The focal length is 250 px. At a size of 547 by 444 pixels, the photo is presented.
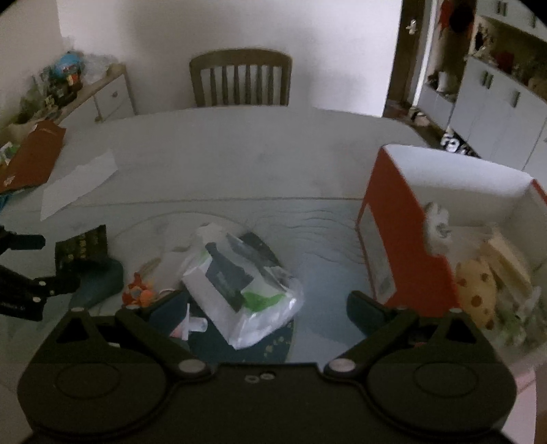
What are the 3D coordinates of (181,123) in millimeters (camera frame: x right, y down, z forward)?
(-174, -222, 456)

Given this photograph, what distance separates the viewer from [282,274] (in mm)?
213

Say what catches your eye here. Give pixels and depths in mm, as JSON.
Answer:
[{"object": "red box", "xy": [403, 246], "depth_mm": 172}, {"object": "slippery plastic bag", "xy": [239, 290], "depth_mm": 186}]

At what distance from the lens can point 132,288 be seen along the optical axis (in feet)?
0.703

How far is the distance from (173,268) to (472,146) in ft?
7.999

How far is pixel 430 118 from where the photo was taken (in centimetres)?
213.3

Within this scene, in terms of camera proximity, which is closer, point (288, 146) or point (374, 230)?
point (374, 230)

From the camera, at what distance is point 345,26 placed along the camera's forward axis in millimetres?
799

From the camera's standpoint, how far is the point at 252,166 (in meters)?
0.356

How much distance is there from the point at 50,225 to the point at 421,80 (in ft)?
10.448

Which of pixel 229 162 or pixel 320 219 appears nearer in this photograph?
pixel 320 219

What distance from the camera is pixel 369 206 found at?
0.236 meters

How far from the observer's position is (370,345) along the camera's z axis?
66 millimetres

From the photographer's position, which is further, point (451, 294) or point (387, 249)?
point (387, 249)

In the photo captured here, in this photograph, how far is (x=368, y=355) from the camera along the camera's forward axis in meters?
0.061

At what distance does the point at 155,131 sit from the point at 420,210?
1.553 ft

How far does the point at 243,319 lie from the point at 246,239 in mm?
110

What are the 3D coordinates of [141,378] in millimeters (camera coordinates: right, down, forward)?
(-30, 34, 47)
